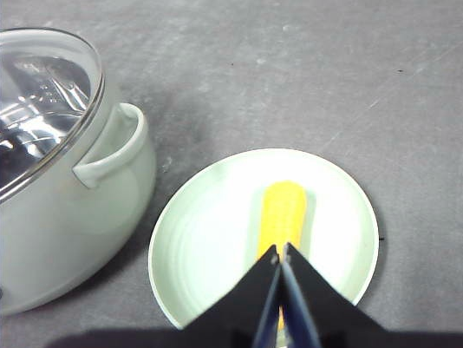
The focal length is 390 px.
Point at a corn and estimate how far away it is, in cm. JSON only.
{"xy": [283, 209], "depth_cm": 33.9}
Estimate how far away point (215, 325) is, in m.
0.08
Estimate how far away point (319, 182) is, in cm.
38.8
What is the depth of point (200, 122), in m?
0.48
